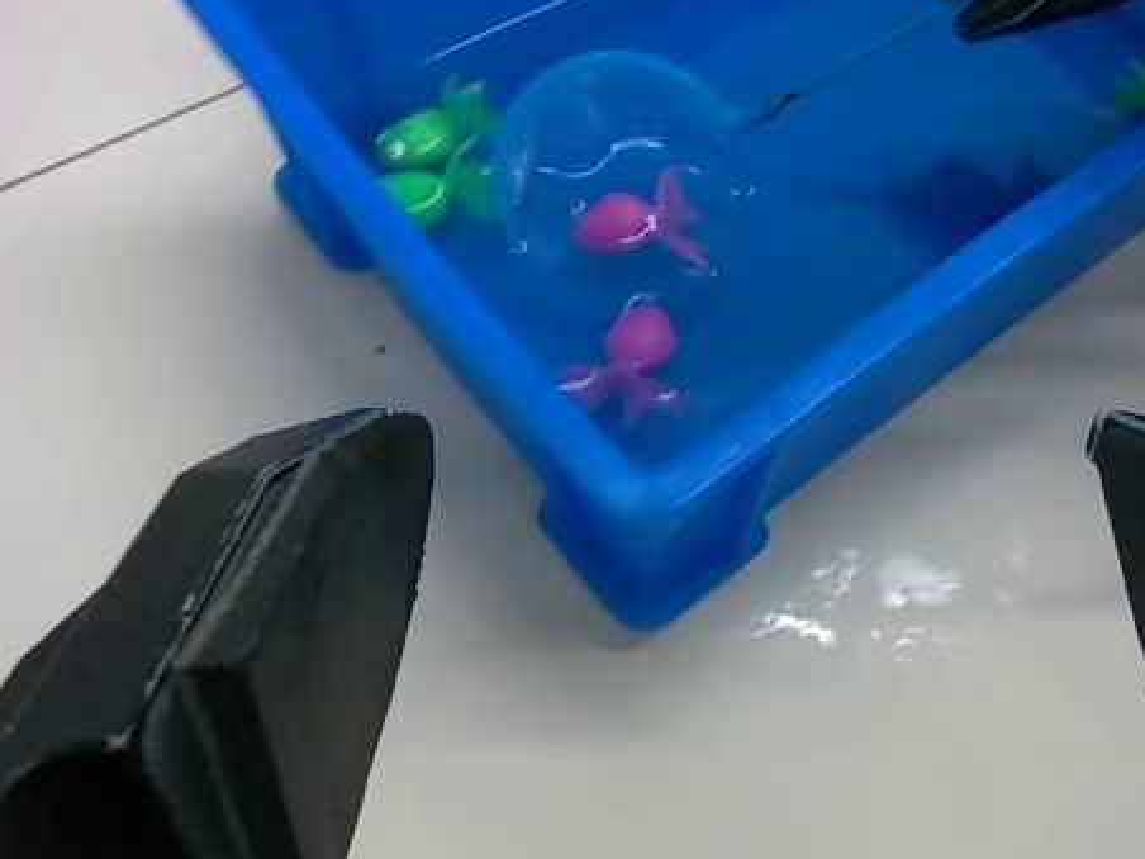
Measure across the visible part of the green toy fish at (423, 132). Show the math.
Actual size ≈ 3.5 cm
Opposite edges: (381, 157), (484, 98)
Size in pixels = √((484 - 381)² + (157 - 98)²) = 119 px
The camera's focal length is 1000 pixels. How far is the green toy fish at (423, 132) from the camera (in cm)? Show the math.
Distance from the camera = focal length × actual size / size in pixels = 1000 × 3.5 / 119 = 29.4 cm
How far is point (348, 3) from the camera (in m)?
0.27
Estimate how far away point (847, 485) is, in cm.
28.1
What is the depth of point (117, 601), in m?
0.06
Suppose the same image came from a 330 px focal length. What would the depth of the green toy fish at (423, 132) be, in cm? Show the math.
Distance from the camera = focal length × actual size / size in pixels = 330 × 3.5 / 119 = 9.7 cm
